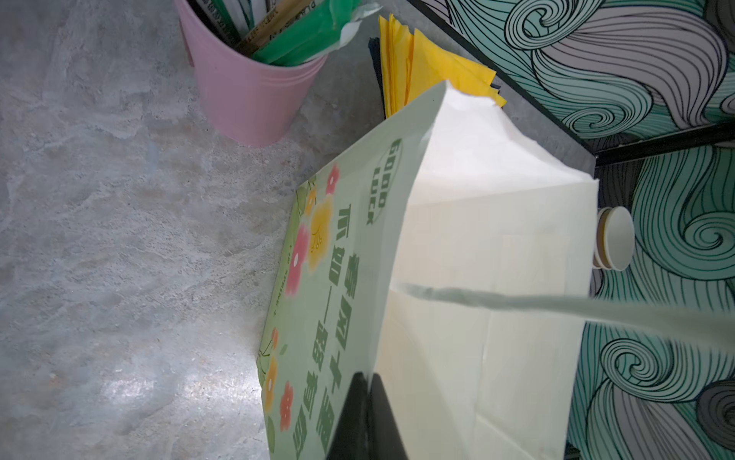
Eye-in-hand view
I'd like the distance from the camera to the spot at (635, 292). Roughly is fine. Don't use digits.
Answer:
Twenty-five inches.
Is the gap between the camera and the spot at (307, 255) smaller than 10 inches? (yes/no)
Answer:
Yes.
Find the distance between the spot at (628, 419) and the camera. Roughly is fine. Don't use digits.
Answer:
Twenty-three inches.
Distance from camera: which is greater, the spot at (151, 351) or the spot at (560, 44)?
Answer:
The spot at (560, 44).
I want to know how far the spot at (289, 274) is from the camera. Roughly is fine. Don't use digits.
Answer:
Nine inches.
